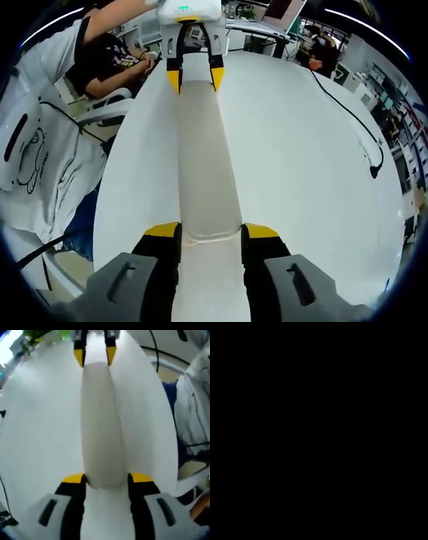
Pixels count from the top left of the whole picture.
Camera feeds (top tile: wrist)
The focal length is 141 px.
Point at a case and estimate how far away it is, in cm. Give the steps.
Position in the image: (204, 154)
Edge pixels: (179, 162), (229, 155)
Apparent span = √((229 - 179)² + (162 - 155)²) = 50 px
Actual span ≈ 5.1 cm
Depth = focal length × actual span / apparent span = 141 × 5.1 / 50 = 14.4 cm
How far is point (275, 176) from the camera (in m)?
0.175
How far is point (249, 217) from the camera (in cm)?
14.8
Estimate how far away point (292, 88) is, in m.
0.304
